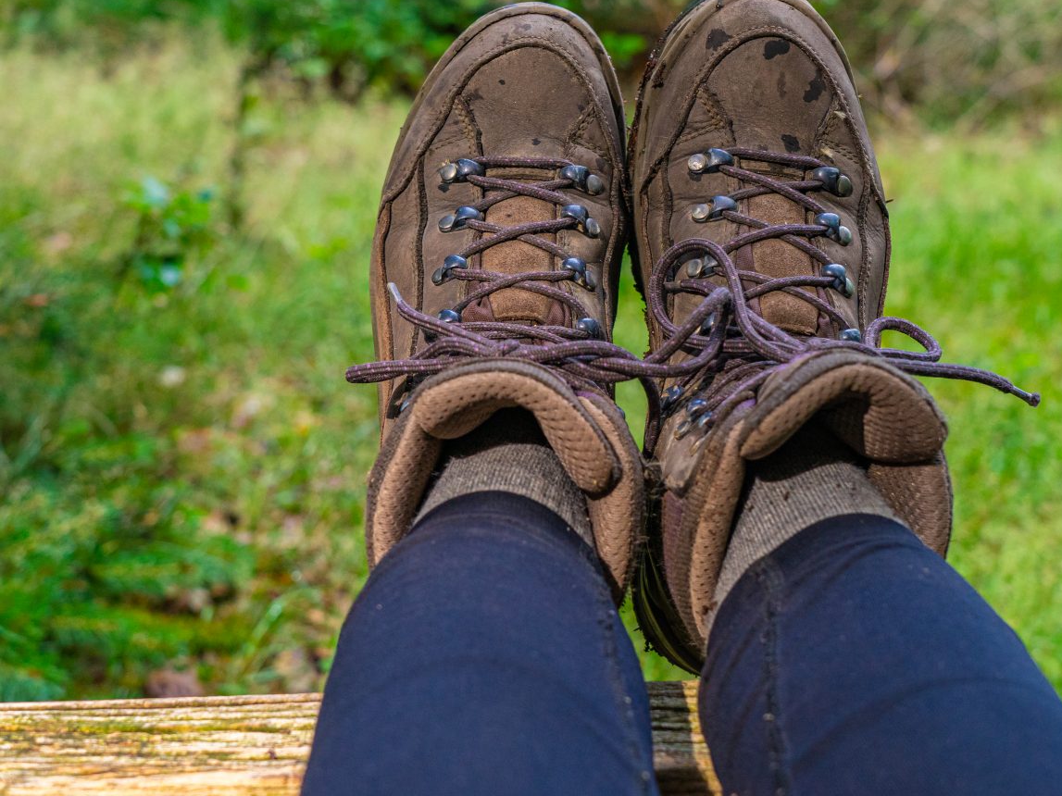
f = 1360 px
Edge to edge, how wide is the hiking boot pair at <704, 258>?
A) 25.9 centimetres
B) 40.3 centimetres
A
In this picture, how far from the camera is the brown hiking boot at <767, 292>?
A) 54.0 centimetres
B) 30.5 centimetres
A
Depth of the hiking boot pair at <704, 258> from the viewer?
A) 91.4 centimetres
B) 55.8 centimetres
B
